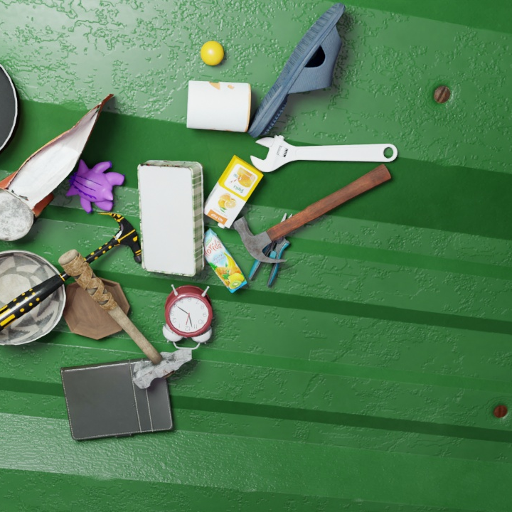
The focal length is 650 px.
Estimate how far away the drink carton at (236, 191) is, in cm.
119.7
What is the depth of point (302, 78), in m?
1.077
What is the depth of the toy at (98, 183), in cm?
116.8
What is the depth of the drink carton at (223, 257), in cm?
123.6
